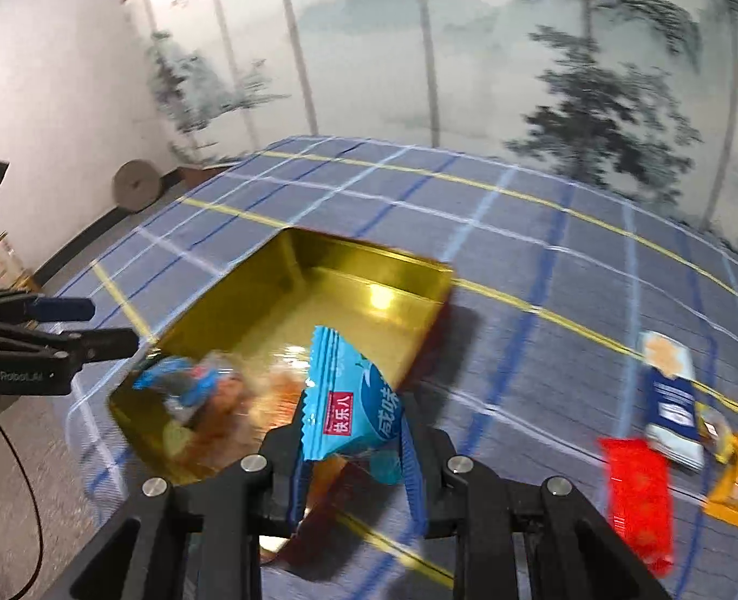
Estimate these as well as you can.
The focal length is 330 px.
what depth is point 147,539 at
I'd estimate 4.2 cm.
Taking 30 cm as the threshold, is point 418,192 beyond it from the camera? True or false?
True.
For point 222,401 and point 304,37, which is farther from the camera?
Point 304,37, I'd say.
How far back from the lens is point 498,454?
Maybe 18.5 cm.
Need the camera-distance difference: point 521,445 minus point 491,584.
Around 14.7 cm deeper.
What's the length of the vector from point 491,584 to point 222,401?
Just about 19.4 cm.
